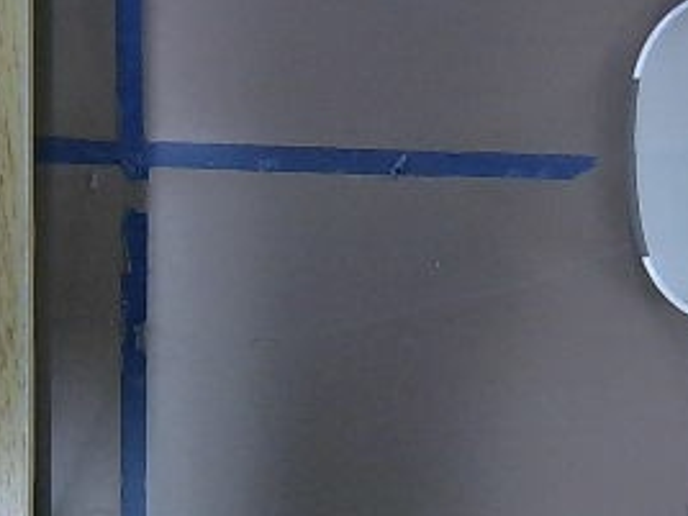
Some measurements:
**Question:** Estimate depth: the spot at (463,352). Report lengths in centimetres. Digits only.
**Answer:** 48.9

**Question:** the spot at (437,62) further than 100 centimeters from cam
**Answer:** No.

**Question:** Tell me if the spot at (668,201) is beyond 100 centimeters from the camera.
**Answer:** No.

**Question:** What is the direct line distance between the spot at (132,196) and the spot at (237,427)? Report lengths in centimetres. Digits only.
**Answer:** 10.1

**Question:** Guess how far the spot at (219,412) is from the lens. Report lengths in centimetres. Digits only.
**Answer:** 48.3

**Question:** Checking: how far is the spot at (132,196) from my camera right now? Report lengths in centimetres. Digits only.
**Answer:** 47.6

